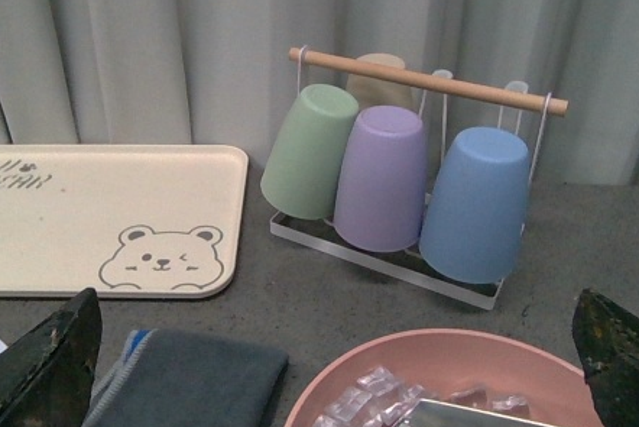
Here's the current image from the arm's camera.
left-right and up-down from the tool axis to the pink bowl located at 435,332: Right 8.5 cm, then down 18.3 cm
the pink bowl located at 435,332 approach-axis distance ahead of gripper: 17.4 cm
